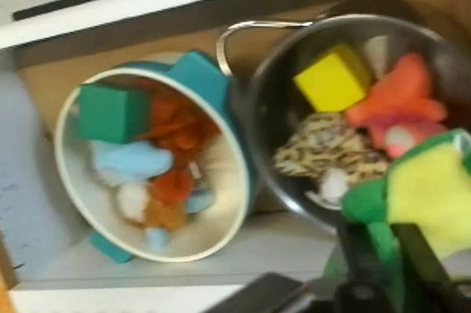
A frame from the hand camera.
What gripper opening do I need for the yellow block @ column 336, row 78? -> 3.7 cm
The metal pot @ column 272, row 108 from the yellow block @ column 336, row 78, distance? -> 3.9 cm
